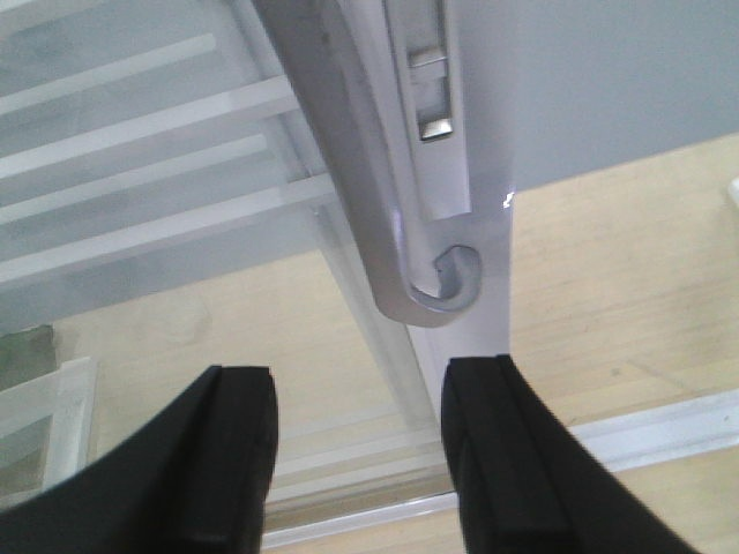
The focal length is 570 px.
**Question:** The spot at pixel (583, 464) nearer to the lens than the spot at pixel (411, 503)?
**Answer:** Yes

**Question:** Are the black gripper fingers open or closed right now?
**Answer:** Open, with a clear gap

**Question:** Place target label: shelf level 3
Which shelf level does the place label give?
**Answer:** The label gives shelf level 3.

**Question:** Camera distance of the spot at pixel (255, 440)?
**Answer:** 94 mm

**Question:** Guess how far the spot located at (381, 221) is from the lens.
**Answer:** 252 mm

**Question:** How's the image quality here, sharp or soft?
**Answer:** Soft and a bit blurry

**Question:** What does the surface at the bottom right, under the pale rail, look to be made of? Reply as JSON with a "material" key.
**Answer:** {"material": "wood"}

